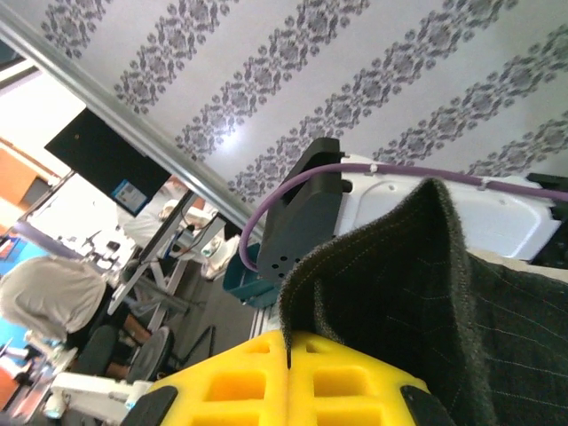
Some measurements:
Q1. Can you tell how far the spot at [167, 290] is from the camera in feet? A rough figure will do. Return JSON.
A1. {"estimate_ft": 12}

Q2. What's the z-distance of the spot at [19, 284] from the camera in feet? A rough figure will do. Return JSON.
A2. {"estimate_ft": 7}

Q3. hey which is further back, the spot at [89, 75] or the spot at [106, 359]
Return JSON.
A3. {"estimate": "spot at [106, 359]"}

